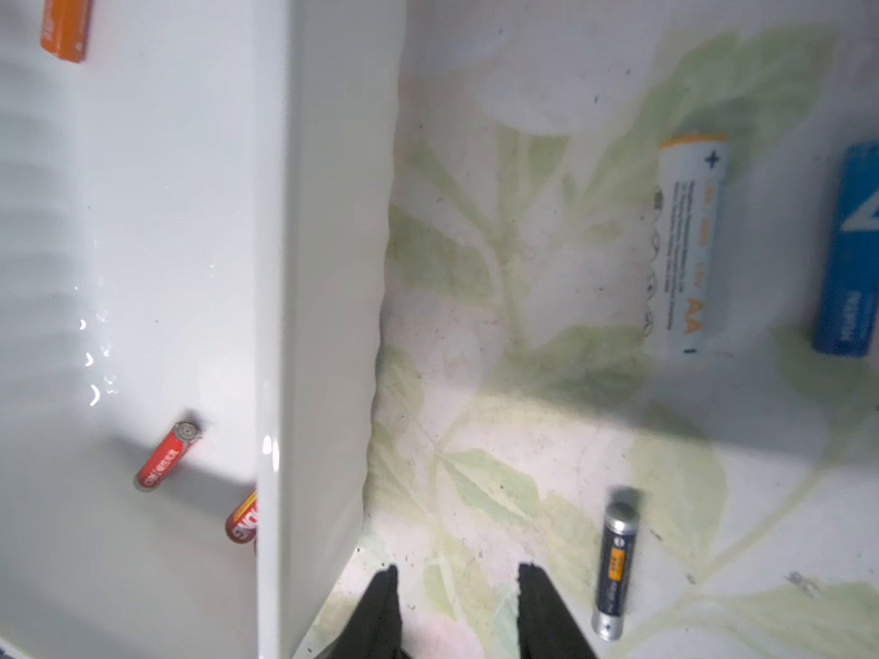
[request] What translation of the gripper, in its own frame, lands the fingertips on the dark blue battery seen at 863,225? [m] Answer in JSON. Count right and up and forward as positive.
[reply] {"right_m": 0.087, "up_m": 0.069, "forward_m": 0.028}
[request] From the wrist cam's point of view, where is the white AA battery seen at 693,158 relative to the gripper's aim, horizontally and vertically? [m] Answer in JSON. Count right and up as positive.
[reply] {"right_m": 0.053, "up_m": 0.081}
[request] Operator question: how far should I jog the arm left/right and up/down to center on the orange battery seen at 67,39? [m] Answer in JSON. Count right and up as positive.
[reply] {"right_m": -0.128, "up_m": 0.110}
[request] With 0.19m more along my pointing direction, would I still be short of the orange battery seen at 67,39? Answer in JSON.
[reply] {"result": false}
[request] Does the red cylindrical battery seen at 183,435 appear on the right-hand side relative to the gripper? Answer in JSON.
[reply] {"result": false}
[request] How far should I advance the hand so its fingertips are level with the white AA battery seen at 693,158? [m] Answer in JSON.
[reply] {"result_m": 0.036}
